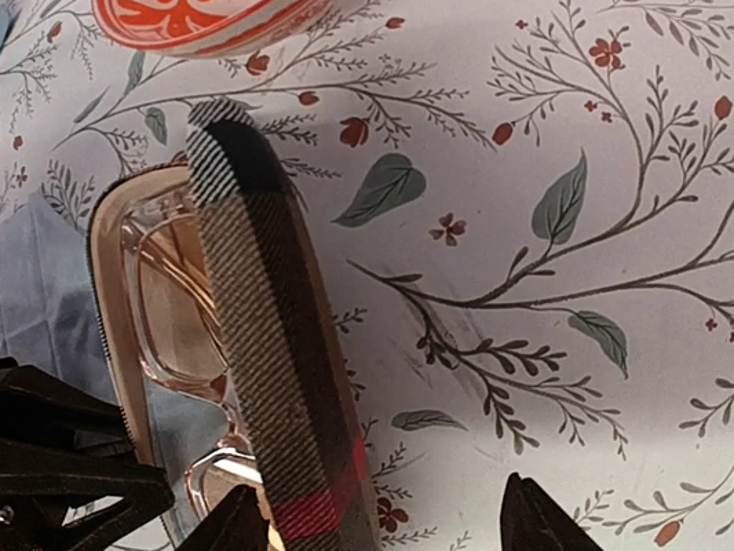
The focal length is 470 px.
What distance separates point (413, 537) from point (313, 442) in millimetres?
93

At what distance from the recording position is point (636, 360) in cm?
13.3

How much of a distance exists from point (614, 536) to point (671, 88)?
0.16 meters

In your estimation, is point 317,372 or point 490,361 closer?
point 317,372

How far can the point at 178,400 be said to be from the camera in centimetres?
14.5

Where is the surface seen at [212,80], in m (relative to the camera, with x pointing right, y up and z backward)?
(-0.067, 0.083, -0.183)

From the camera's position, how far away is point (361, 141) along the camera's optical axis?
0.16 metres

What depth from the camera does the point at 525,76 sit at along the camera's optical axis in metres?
0.15

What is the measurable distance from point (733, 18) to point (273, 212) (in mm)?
186

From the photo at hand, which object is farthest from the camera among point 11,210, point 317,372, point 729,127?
point 11,210

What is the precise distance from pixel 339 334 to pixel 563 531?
105 mm

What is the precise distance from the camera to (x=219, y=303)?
0.271 feet

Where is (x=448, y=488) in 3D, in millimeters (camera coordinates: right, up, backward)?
(27, -72, -147)

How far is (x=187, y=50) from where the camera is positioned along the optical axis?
0.402 feet

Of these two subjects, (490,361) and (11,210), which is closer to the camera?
(490,361)

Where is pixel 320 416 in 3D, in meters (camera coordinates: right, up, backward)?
(-0.009, -0.027, -0.088)

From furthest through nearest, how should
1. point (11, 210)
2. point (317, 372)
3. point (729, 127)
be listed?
point (11, 210)
point (729, 127)
point (317, 372)

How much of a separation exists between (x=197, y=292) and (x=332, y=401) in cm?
7.4

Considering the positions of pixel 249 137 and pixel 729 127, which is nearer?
pixel 249 137

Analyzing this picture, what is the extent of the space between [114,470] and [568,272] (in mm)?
160

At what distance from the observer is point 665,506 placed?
0.12m

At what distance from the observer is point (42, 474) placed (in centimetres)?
11.7

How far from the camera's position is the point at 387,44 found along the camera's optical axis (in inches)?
6.38
